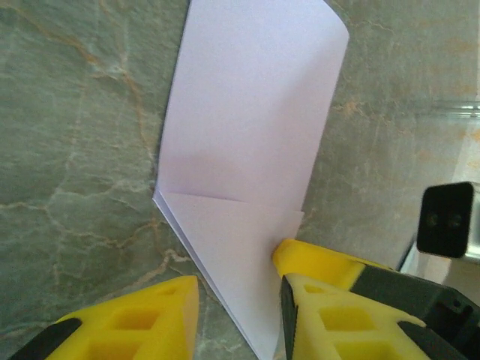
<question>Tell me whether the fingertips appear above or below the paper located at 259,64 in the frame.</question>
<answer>below</answer>
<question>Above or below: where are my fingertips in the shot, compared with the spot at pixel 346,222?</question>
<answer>below</answer>
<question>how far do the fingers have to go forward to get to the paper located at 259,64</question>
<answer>6.5 centimeters</answer>
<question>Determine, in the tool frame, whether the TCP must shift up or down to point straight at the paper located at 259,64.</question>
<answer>up</answer>
